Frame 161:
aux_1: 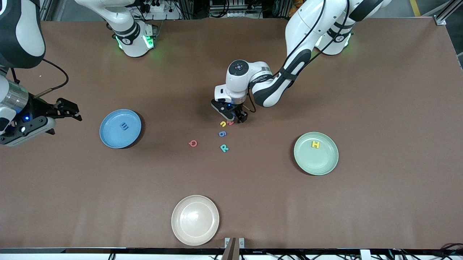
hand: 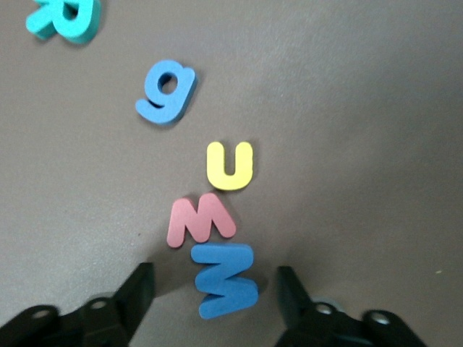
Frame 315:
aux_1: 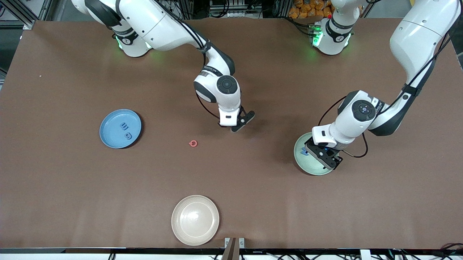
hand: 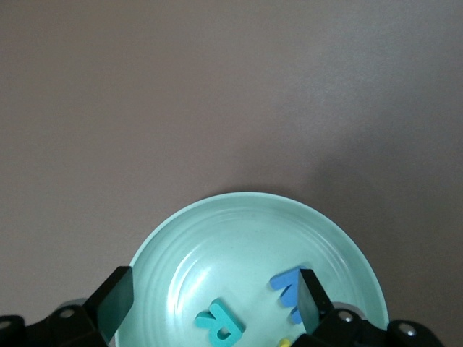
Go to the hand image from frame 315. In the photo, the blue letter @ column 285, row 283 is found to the right of the gripper.
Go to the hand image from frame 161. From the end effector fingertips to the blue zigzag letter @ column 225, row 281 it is 1 inch.
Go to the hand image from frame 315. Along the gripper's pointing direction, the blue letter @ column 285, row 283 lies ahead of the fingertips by 2 inches.
